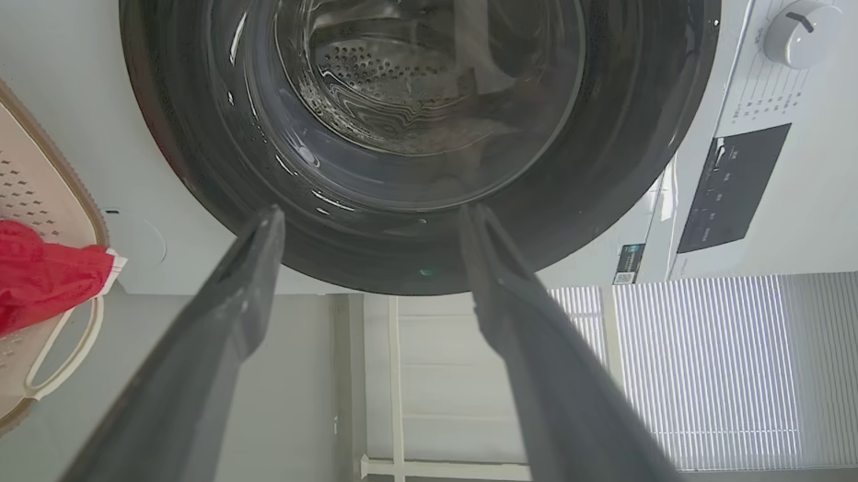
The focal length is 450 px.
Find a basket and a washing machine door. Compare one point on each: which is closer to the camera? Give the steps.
Basket: at (25, 150), depth ≈ 41.7 cm
Washing machine door: at (643, 86), depth ≈ 37.3 cm
Compare the depths: 37.3 < 41.7
Answer: washing machine door
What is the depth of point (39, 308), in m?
0.42
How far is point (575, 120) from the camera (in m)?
0.41
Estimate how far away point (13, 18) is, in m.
0.43
